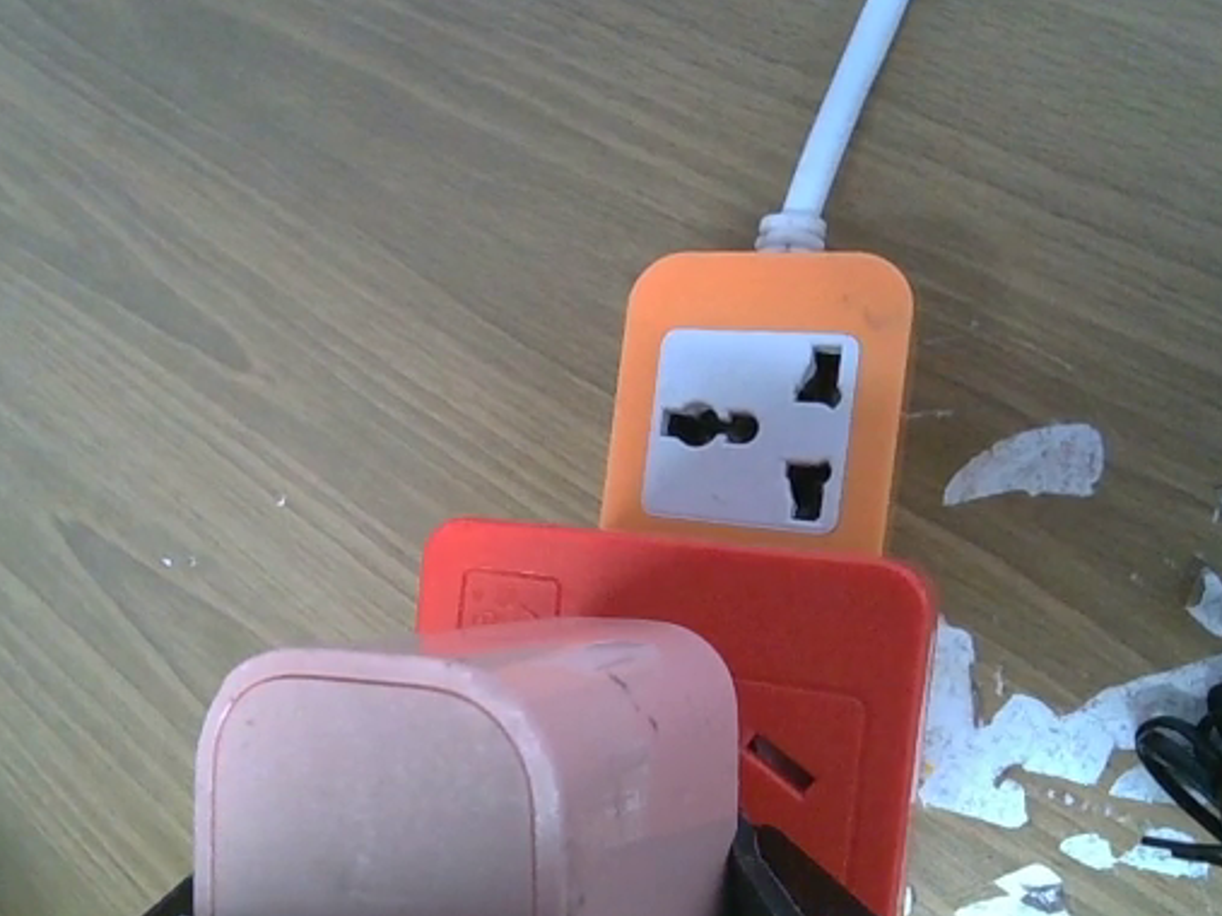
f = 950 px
Is the free white socket at pixel column 755, row 403 too wide to be grasped by fingers that can open only to 0.8 inches?
Answer:
Yes.
On screen, is the pink adapter at pixel column 466, row 830 positioned down or up compared with the free white socket at pixel column 755, row 403?
Answer:
Down.
Which side of the image would the pink adapter at pixel column 466, row 830 move toward on its way to the free white socket at pixel column 755, row 403, the left or the right?
Answer:
Right.
